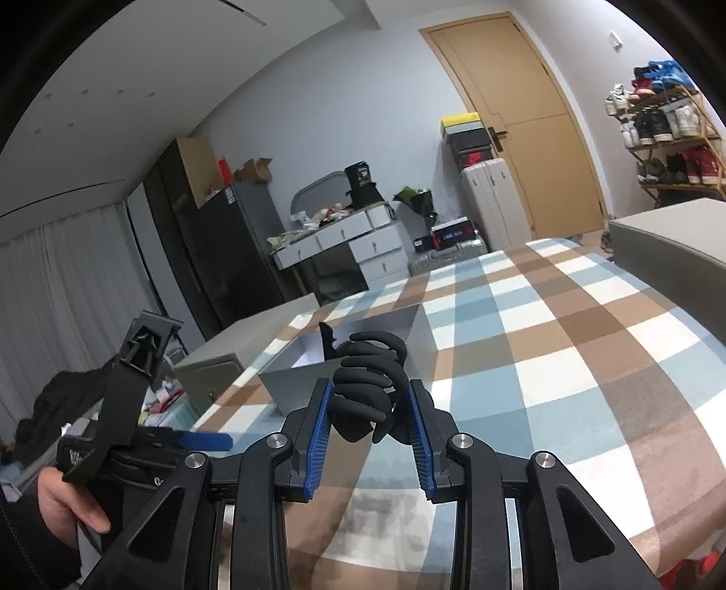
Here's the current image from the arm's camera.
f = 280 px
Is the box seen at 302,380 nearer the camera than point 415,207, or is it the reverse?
the box seen at 302,380
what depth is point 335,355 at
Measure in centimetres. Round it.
31 centimetres
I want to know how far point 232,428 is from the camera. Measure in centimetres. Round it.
33 centimetres
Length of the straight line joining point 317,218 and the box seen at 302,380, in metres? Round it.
1.88 metres
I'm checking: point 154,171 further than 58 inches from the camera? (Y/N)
Y
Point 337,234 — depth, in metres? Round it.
1.83 metres
